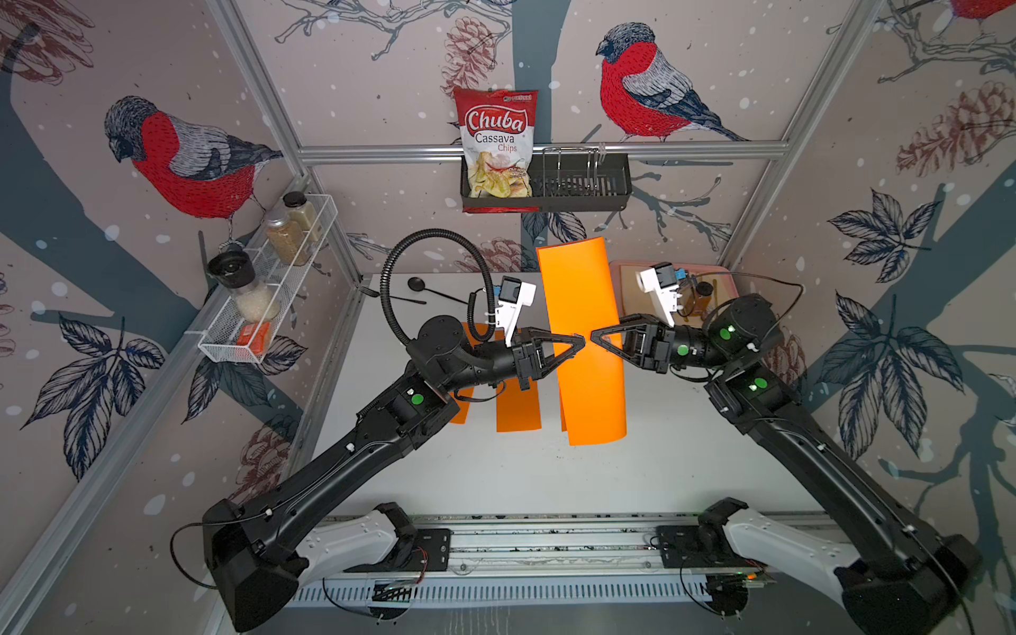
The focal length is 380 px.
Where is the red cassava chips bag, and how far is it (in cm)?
(497, 127), 83.0 cm
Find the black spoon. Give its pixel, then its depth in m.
(415, 284), 1.189 m
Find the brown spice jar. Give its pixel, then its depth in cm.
(286, 238), 76.3 cm
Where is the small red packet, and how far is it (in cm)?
(257, 338), 66.7 cm
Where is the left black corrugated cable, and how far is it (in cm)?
(384, 267), 42.0 cm
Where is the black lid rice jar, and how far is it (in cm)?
(233, 269), 65.0 cm
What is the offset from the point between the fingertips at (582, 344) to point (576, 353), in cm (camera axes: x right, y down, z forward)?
-0.9, 1.3, 0.3
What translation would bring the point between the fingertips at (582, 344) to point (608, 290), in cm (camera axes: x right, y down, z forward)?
3.2, -7.6, -1.8
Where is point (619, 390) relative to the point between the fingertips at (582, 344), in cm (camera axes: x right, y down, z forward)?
5.6, 6.9, 1.3
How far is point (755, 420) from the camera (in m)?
0.483
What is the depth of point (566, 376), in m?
0.562
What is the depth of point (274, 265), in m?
0.823
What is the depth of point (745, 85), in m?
0.860
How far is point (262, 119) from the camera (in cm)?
85.6
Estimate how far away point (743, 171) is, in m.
1.031
